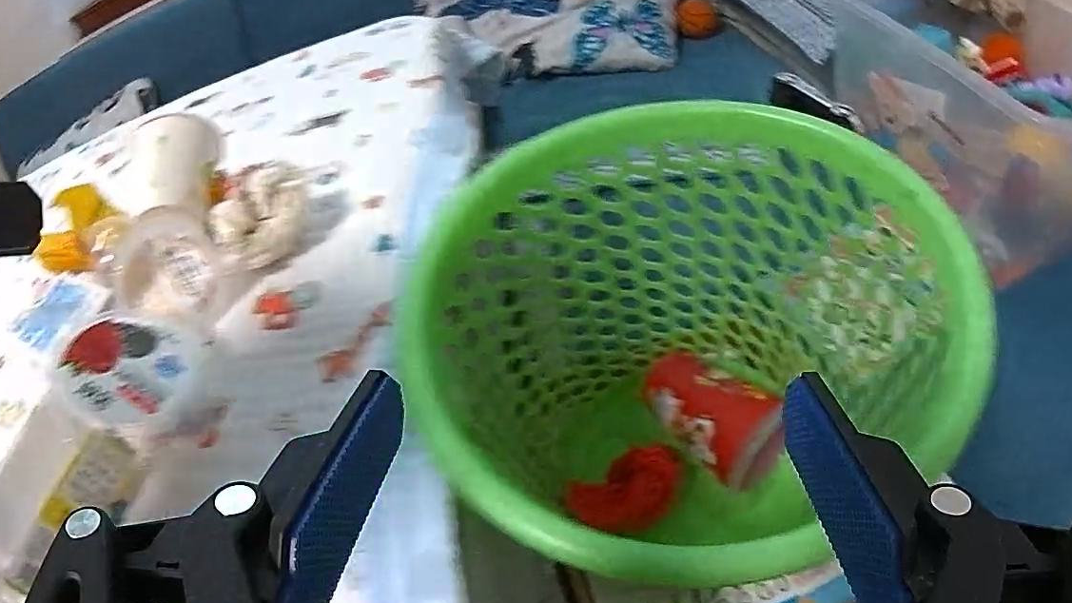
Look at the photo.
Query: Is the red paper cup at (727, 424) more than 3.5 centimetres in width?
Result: Yes.
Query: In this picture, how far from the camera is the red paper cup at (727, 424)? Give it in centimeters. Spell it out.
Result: Thirty-seven centimetres.
